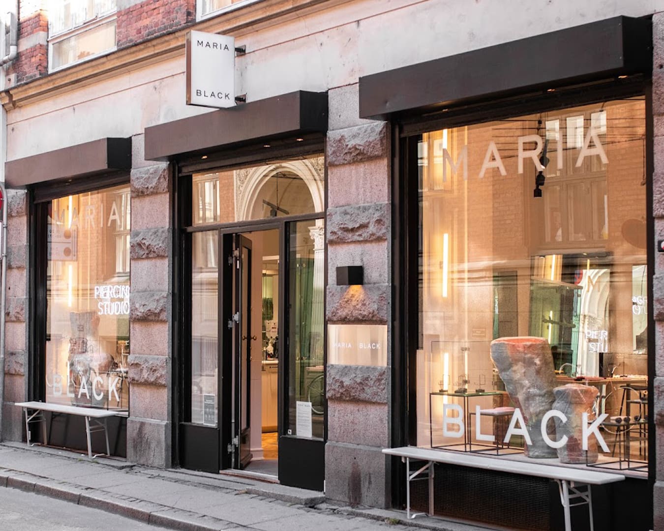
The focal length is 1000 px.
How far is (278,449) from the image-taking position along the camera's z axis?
10891 millimetres

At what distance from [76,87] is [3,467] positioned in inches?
207

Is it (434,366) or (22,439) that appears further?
(22,439)

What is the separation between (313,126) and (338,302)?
1.80 metres

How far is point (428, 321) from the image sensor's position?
9.68m

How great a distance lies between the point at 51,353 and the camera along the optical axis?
14852 millimetres

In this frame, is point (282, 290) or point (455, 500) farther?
point (282, 290)

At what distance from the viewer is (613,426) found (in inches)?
320

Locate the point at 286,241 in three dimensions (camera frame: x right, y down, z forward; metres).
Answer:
(-0.50, -0.26, 11.04)

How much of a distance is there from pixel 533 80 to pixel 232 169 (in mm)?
4688

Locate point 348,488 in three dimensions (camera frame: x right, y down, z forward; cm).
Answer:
(16, 219, 980)

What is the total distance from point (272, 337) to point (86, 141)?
3.72 meters

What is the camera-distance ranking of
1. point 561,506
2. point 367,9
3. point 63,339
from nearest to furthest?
1. point 561,506
2. point 367,9
3. point 63,339

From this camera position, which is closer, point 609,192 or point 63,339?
point 609,192

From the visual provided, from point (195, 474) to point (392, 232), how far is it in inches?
161

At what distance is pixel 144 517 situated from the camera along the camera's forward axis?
959 centimetres

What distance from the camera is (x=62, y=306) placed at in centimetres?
1474

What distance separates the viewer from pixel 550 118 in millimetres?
8617

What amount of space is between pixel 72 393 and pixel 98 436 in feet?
3.64

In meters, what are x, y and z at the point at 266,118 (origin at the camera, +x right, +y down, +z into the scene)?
(-0.69, -1.55, 10.57)

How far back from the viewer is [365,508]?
9570mm

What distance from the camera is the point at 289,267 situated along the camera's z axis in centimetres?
1102

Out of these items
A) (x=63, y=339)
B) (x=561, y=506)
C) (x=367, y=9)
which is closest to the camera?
(x=561, y=506)
